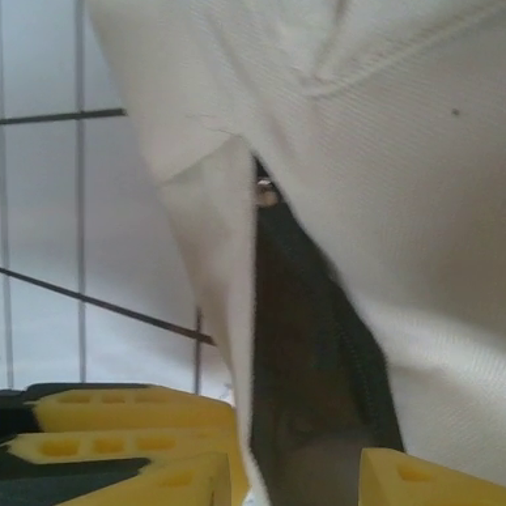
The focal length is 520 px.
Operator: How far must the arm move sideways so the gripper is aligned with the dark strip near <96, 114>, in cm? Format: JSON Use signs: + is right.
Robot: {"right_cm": -10.0}
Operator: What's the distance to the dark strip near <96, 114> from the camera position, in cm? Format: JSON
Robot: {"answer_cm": 26.6}
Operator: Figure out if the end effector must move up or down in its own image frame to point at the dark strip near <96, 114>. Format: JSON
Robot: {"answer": "up"}
